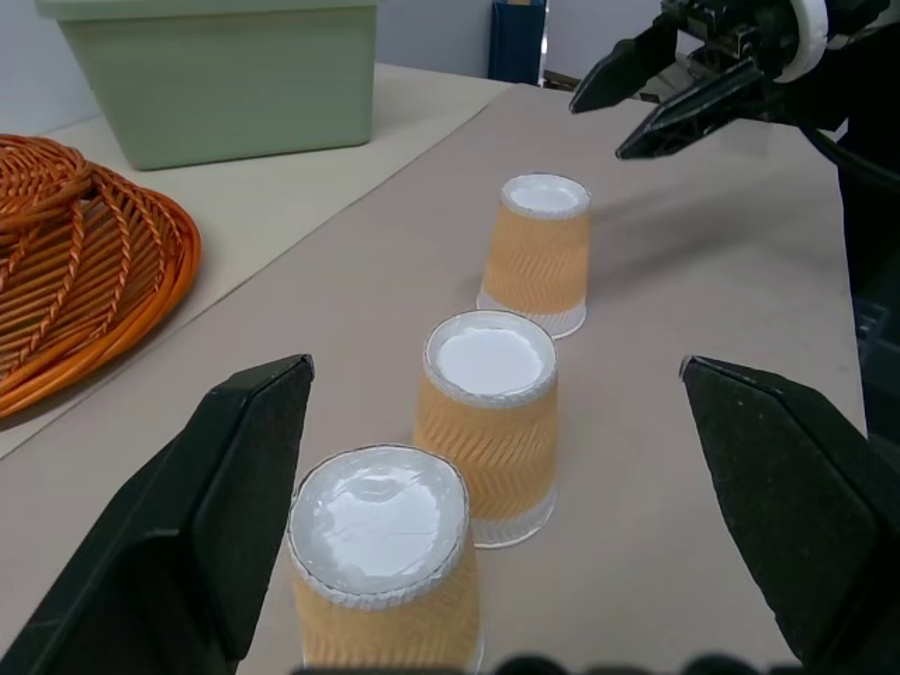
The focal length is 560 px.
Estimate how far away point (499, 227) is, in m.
0.324
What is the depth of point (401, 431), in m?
0.286
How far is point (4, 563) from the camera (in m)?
0.226
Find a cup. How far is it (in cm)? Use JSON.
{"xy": [485, 414], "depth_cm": 20.0}
